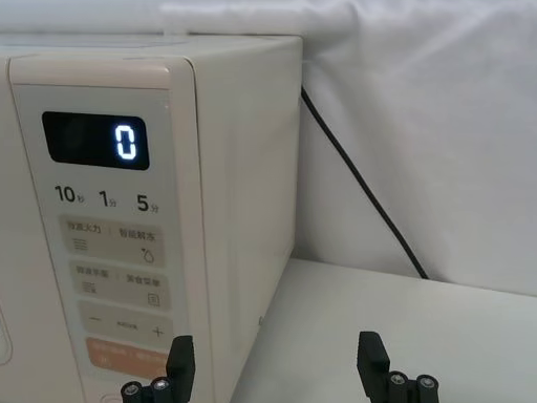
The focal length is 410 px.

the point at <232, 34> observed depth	42.1 cm
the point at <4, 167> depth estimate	20.2 cm
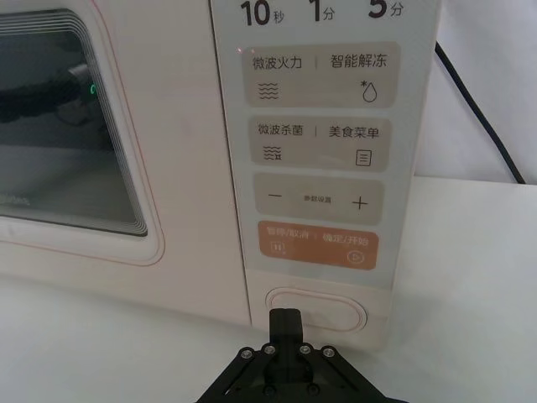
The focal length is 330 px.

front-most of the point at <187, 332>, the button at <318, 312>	the button at <318, 312>
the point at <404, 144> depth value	12.7 cm
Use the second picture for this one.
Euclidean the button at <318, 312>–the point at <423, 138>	30.6 cm
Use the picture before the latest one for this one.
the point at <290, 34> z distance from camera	40.6 cm
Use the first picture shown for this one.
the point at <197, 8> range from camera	42.1 cm
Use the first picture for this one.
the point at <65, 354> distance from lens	24.6 cm
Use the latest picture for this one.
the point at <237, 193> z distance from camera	16.1 cm
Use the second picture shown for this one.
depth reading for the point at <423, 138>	40.4 cm
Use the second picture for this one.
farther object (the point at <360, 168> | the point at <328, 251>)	the point at <328, 251>
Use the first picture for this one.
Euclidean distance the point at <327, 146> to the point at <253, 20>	14.8 cm
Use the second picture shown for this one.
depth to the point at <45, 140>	19.2 cm
